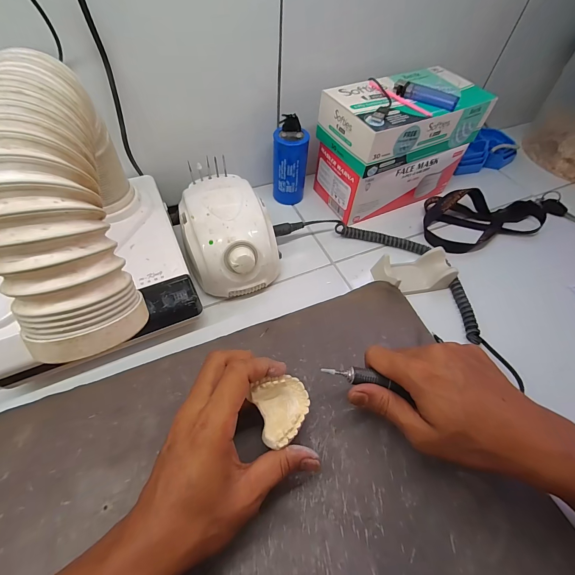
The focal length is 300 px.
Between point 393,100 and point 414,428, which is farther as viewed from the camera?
point 393,100

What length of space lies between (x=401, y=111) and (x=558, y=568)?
0.462 m

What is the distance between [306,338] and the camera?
1.126 ft

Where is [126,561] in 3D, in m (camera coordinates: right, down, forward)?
(-0.101, 0.171, 0.187)

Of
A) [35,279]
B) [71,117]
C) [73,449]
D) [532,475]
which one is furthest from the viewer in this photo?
[73,449]

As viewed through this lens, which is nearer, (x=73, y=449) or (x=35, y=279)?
(x=35, y=279)

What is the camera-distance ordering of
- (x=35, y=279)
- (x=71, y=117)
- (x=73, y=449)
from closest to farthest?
(x=35, y=279)
(x=71, y=117)
(x=73, y=449)

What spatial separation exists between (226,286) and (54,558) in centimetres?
26.2

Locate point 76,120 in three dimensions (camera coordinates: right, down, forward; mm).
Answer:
(-120, -96, 172)

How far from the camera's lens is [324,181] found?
1.516ft

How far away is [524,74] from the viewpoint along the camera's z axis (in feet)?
1.745

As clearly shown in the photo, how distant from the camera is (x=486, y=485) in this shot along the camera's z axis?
0.876 ft

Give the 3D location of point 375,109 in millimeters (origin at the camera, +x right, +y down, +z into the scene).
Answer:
(103, -207, 350)

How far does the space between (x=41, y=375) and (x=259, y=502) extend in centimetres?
23.9

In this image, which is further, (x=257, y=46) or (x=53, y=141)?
(x=257, y=46)

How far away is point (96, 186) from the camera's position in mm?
166

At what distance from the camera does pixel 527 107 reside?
23.43 inches

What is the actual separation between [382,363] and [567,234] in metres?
0.422

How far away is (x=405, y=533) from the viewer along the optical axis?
0.808 feet

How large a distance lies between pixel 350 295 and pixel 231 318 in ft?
0.487

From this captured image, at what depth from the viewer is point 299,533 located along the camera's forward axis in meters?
0.243

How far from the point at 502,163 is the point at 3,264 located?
0.702 m

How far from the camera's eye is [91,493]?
25.2 centimetres
